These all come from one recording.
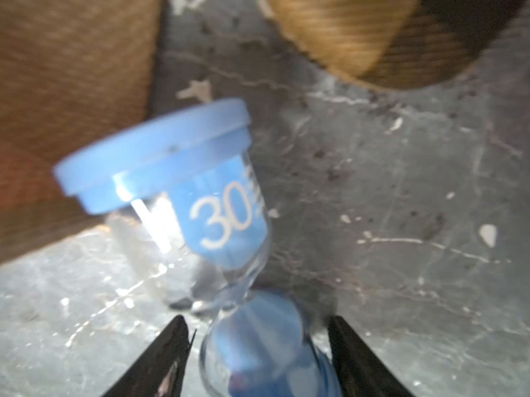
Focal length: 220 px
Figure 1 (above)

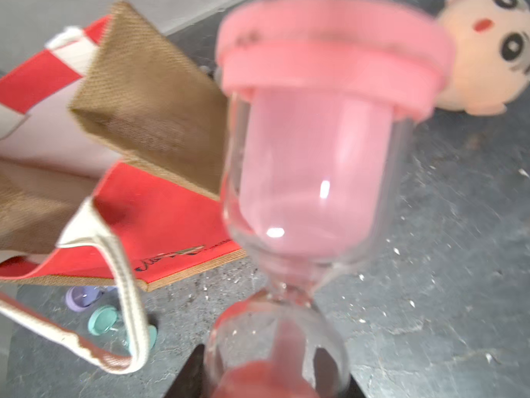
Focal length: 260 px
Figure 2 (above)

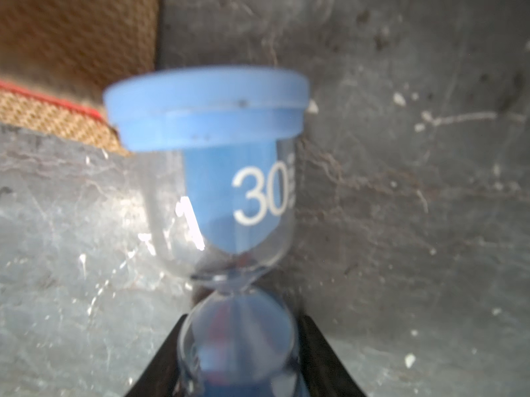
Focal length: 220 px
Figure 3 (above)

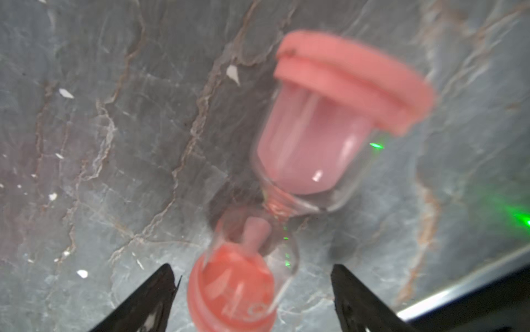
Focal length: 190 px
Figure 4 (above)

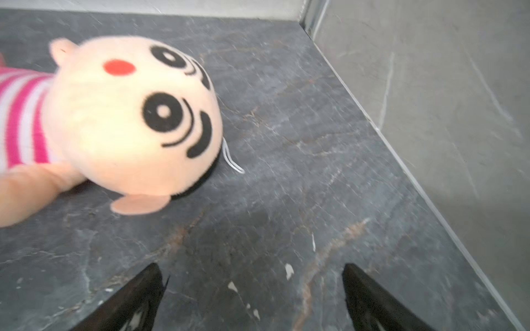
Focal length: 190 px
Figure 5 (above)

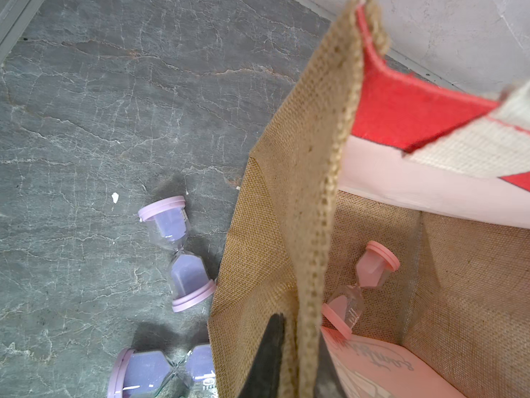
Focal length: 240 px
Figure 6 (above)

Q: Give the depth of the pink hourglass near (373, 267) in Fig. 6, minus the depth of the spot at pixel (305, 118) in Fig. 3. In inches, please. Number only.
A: 8.7
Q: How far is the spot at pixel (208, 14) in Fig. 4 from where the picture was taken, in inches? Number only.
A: 2.8
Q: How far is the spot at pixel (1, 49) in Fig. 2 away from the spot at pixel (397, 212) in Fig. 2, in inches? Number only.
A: 32.6
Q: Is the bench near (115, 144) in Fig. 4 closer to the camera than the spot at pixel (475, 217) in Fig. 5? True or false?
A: true
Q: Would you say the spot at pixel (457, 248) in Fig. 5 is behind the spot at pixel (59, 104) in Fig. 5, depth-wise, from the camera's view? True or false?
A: true
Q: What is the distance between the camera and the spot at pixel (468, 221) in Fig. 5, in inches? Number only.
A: 8.2
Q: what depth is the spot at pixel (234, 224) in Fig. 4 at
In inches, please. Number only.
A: 3.9
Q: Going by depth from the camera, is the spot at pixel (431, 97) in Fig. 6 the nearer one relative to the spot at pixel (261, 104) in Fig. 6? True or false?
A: true
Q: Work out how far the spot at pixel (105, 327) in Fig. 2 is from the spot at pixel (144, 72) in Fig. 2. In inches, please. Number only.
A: 15.4
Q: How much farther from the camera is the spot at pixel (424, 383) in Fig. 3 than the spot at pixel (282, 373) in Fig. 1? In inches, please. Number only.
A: 1.4
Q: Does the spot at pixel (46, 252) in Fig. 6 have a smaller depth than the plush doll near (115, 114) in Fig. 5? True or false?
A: false
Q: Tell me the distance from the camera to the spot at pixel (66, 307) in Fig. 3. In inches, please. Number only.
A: 3.9
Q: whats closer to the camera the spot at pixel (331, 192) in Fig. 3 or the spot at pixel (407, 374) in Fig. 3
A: spot at pixel (331, 192) in Fig. 3
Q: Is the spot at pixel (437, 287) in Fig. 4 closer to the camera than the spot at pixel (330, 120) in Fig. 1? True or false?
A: false
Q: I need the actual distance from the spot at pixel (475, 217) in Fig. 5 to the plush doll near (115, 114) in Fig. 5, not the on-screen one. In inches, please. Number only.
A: 13.5
